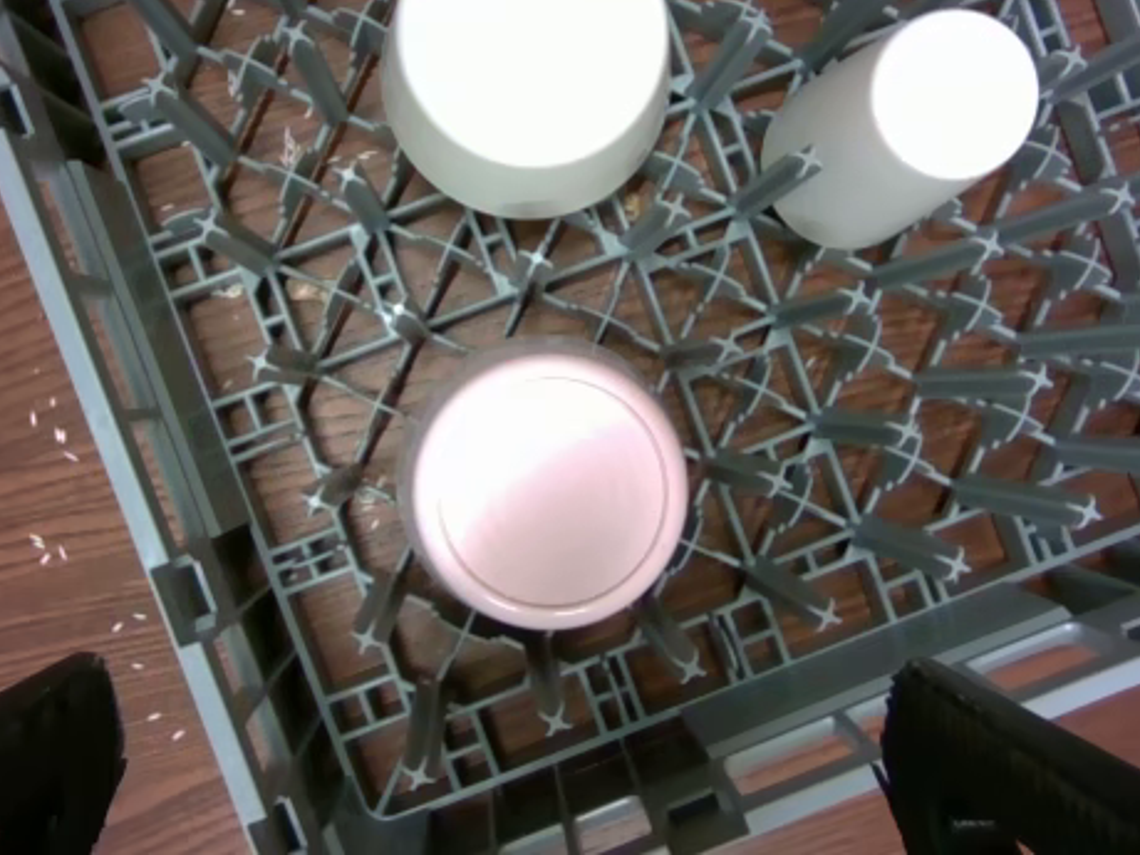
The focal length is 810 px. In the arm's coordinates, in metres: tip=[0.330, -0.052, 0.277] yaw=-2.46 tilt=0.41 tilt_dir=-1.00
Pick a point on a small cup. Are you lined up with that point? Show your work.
Small cup: at (541, 482)
Spot straight below the gripper: (475, 492)
Gap right in the image ≈ 0.023 m
Gap up in the image ≈ 0.005 m
Image right, in the arm's axes = (cos(yaw), sin(yaw)) = (cos(-2.46), sin(-2.46)) = (-0.777, -0.630)
Image up, in the arm's axes = (-sin(yaw), cos(yaw)) = (0.630, -0.777)
Move = gap right · image right + gap up · image up = 0.023 · (-0.777, -0.630) + 0.005 · (0.630, -0.777) = (-0.015, -0.018) m
New position = tip + move = (0.330, -0.052) + (-0.015, -0.018) = (0.315, -0.070) m
Length of the move = √((-0.015)² + (-0.018)²) = 0.023 m
Lined up (within 0.02 m)? 0.023 ≥ 0.02, so no
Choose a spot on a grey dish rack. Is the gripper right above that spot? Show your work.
Grey dish rack: at (982, 410)
Spot straight below the gripper: (475, 492)
Gap right in the image ≈ 0.237 m
Gap up in the image ≈ 0.028 m
Image right, in the arm's axes = (cos(yaw), sin(yaw)) = (cos(-2.46), sin(-2.46)) = (-0.777, -0.630)
Image up, in the arm's axes = (-sin(yaw), cos(yaw)) = (0.630, -0.777)
Move = gap right · image right + gap up · image up = 0.237 · (-0.777, -0.630) + 0.028 · (0.630, -0.777) = (-0.167, -0.171) m
New position = tip + move = (0.330, -0.052) + (-0.167, -0.171) = (0.163, -0.223) m
Length of the move = √((-0.167)² + (-0.171)²) = 0.239 m
Lined up (within 0.02 m)? 0.239 ≥ 0.02, so no
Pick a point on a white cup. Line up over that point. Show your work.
White cup: at (910, 115)
Spot straight below the gripper: (475, 492)
Gap right in the image ≈ 0.140 m
Gap up in the image ≈ 0.127 m
Image right, in the arm's axes = (cos(yaw), sin(yaw)) = (cos(-2.46), sin(-2.46)) = (-0.777, -0.630)
Image up, in the arm's axes = (-sin(yaw), cos(yaw)) = (0.630, -0.777)
Move = gap right · image right + gap up · image up = 0.140 · (-0.777, -0.630) + 0.127 · (0.630, -0.777) = (-0.029, -0.187) m
New position = tip + move = (0.330, -0.052) + (-0.029, -0.187) = (0.301, -0.239) m
Length of the move = √((-0.029)² + (-0.187)²) = 0.189 m
Lined up before the move (within 0.02 m)? 0.189 ≥ 0.02, so no
